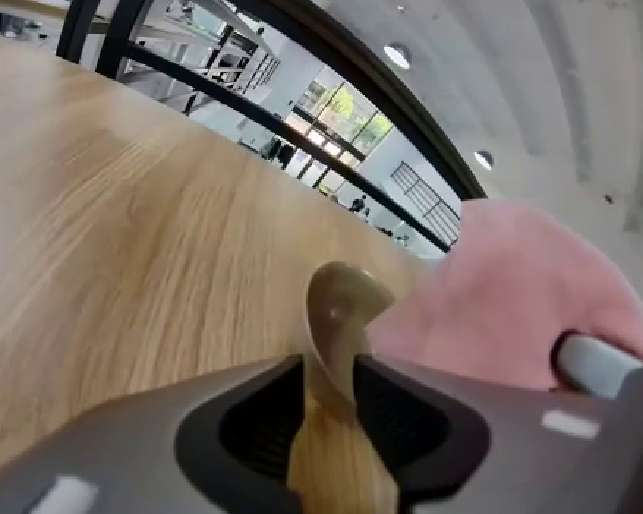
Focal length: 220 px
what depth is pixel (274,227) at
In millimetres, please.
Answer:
233 millimetres
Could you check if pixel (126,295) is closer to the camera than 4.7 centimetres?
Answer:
no
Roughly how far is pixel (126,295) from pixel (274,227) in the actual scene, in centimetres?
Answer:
15.3 centimetres
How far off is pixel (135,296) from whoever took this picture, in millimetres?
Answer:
108 millimetres
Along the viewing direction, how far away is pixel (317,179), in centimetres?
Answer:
814.4 centimetres
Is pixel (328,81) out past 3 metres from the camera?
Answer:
yes
